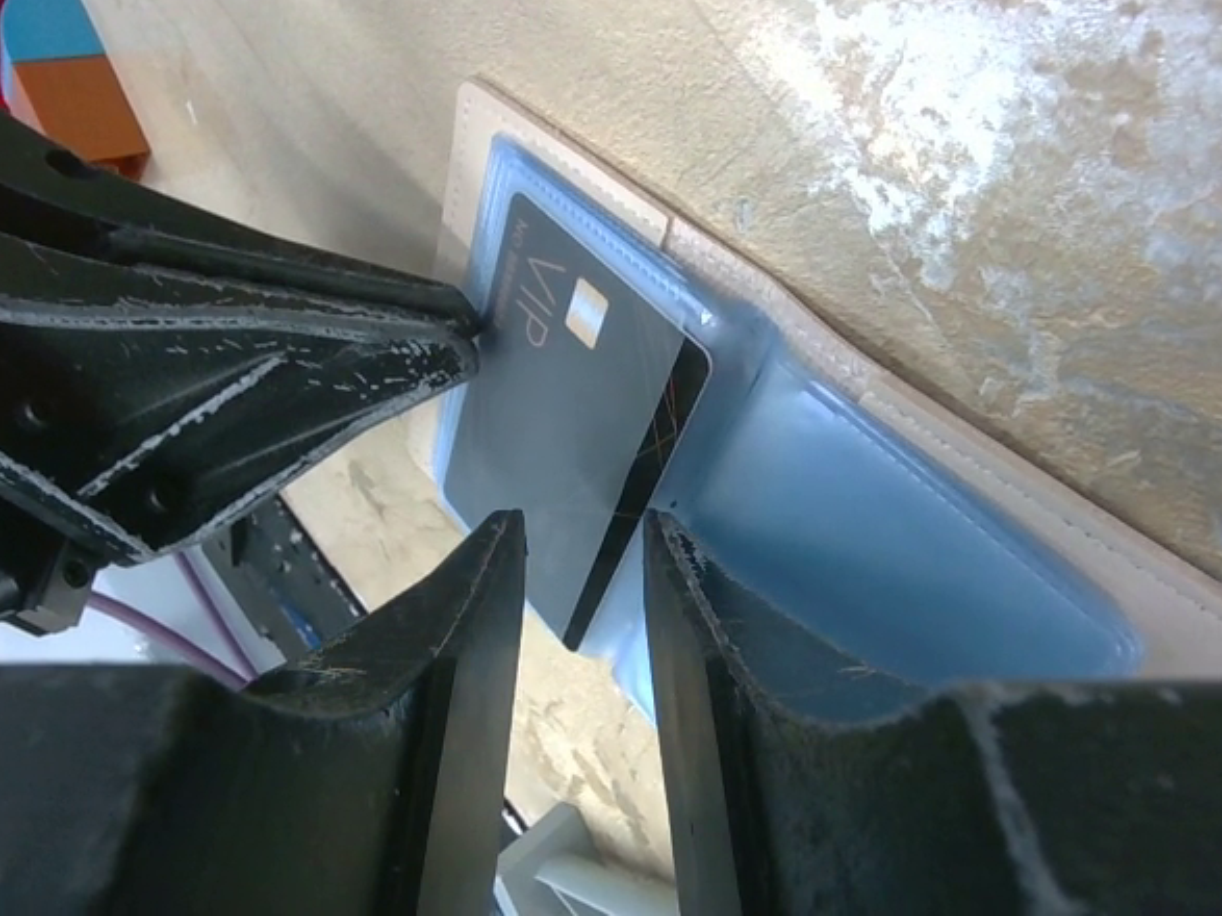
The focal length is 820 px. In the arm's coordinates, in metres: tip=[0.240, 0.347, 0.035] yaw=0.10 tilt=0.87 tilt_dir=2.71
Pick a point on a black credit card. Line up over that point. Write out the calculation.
Black credit card: at (581, 396)
Spot straight below the gripper: (623, 503)
Gap right in the picture ≈ -0.012 m
Gap up in the picture ≈ 0.018 m
Picture right, in the arm's axes = (cos(yaw), sin(yaw)) = (cos(0.10), sin(0.10)) = (0.995, 0.100)
Picture up, in the arm's axes = (-sin(yaw), cos(yaw)) = (-0.100, 0.995)
Move = gap right * picture right + gap up * picture up = -0.012 * (0.995, 0.100) + 0.018 * (-0.100, 0.995) = (-0.014, 0.017) m
New position = tip + move = (0.240, 0.347) + (-0.014, 0.017) = (0.226, 0.364) m
Length of the move = sqrt((-0.014)^2 + 0.017^2) = 0.022 m
Lined up to begin with (within 0.02 m)? 0.022 >= 0.02, so no
